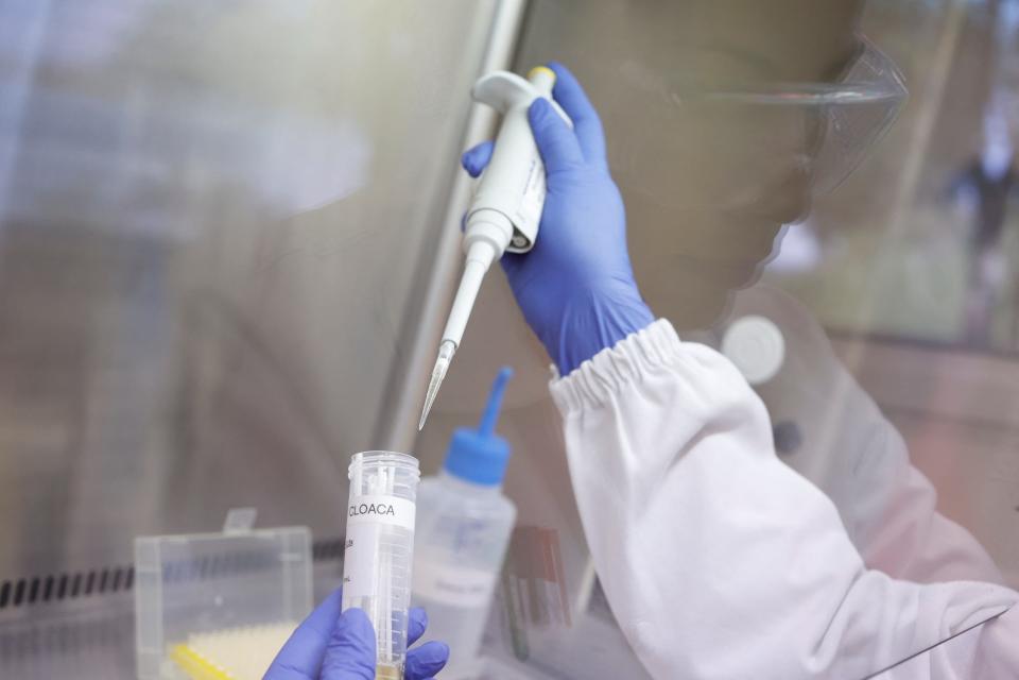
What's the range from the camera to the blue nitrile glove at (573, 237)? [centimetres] Roughly 103.9 centimetres.
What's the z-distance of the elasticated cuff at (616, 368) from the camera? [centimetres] Roughly 98.1 centimetres.
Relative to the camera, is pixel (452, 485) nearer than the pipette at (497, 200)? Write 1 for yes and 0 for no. 0
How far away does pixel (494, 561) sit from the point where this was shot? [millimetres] Roughly 1156 millimetres.
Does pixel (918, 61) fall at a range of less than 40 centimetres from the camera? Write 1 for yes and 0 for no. 0
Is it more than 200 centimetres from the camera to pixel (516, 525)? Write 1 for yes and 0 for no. 0
